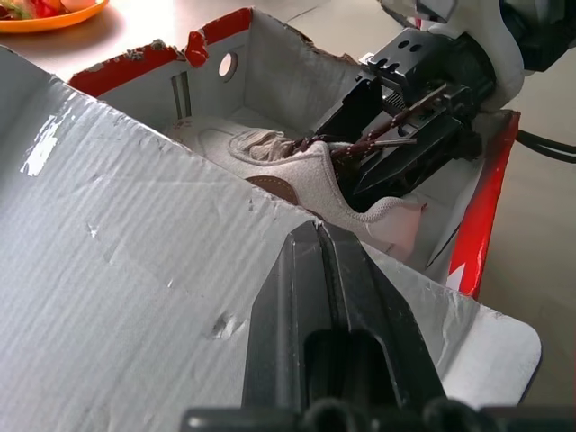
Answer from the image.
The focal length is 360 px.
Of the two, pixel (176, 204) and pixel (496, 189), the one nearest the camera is pixel (176, 204).
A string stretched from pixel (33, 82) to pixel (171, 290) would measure 89mm.
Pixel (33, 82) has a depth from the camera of 122mm.
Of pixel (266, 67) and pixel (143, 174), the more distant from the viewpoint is pixel (266, 67).
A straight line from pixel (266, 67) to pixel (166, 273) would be 166mm long.
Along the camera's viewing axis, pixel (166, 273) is 103mm out.
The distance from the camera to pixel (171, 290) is 101mm.
